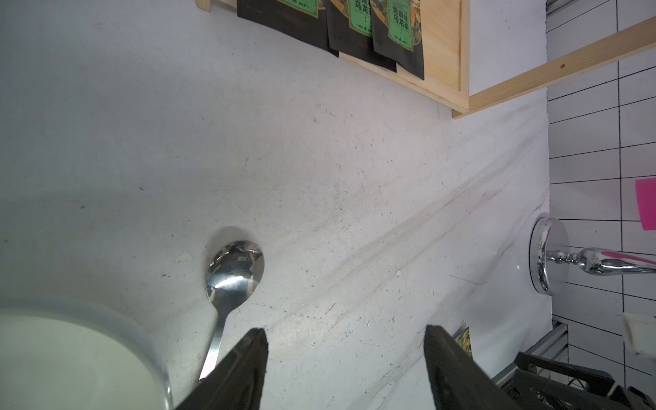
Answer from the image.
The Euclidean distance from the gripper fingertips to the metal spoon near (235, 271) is 9.0 centimeters.
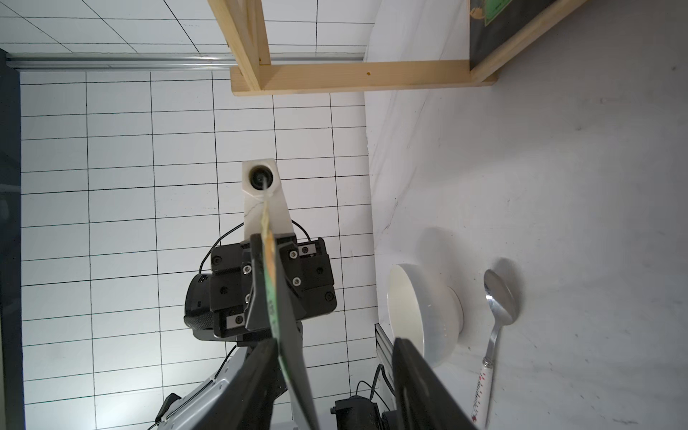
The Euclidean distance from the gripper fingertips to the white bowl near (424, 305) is 18.9 centimeters.
